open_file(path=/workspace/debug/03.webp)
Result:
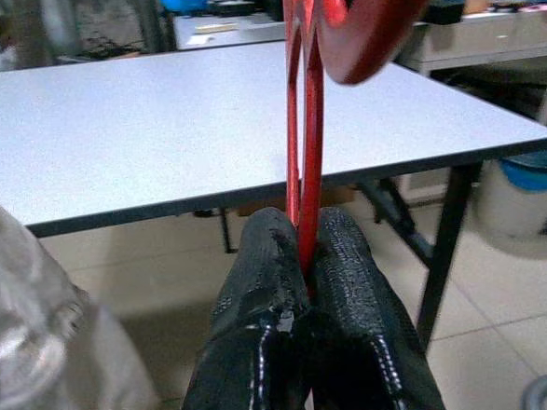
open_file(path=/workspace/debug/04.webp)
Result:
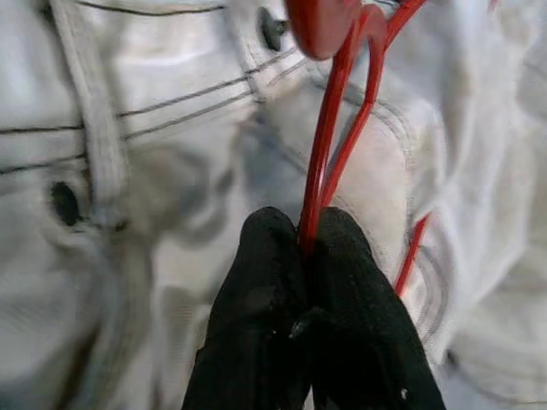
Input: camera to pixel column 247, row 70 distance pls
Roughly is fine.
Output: approximately 14 centimeters
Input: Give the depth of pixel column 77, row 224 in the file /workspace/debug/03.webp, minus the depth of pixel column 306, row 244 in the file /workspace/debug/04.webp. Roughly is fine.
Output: 27 centimeters
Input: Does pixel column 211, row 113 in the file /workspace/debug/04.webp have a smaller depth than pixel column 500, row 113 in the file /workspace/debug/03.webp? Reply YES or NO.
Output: YES
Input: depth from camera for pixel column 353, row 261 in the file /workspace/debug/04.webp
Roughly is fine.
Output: approximately 7 centimeters
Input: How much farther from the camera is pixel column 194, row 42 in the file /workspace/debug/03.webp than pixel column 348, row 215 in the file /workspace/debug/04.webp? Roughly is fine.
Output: 103 centimeters
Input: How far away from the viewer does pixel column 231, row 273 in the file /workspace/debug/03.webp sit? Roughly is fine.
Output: approximately 7 centimeters
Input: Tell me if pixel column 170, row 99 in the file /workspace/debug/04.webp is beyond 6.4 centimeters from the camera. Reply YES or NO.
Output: YES
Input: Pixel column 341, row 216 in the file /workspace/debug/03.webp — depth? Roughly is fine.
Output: approximately 8 centimeters
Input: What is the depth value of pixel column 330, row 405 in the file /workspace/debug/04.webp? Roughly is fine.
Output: approximately 6 centimeters
